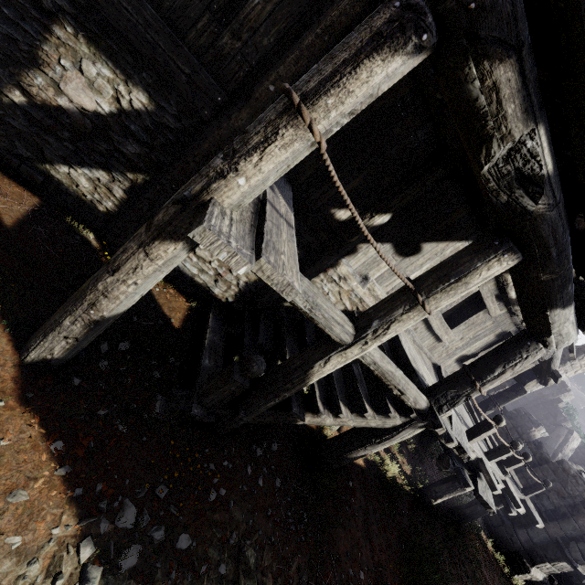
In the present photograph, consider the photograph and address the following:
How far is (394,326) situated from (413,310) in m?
0.28

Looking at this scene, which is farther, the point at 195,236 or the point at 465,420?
the point at 465,420

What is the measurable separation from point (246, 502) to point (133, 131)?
5.19 metres

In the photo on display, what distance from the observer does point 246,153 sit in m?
2.10

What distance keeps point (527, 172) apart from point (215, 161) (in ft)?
8.35

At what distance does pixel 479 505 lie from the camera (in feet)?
29.1

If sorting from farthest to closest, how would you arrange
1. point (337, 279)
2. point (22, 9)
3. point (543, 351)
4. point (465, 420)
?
point (465, 420) > point (337, 279) > point (543, 351) > point (22, 9)

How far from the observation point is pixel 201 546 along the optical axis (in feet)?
10.9

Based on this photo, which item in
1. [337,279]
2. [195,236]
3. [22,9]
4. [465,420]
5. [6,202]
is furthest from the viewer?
[465,420]

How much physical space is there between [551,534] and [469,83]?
50.6 feet

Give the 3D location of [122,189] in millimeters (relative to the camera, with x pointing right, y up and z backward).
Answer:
(-2475, 1493, -4246)

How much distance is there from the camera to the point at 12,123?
3615 mm

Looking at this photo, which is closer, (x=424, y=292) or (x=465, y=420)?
(x=424, y=292)

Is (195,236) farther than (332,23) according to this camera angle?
No

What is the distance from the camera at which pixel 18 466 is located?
254 centimetres

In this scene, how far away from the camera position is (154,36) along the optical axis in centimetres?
326

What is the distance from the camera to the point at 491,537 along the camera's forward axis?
11242 millimetres

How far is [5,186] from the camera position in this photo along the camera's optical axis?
385 centimetres

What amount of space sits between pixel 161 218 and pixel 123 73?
2464 millimetres

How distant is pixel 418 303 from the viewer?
3195 mm

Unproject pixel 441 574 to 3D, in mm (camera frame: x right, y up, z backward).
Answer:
(3517, -6635, -6883)

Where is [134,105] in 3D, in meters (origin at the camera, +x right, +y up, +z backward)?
(-1.96, 2.33, -3.64)

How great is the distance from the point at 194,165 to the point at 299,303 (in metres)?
2.60
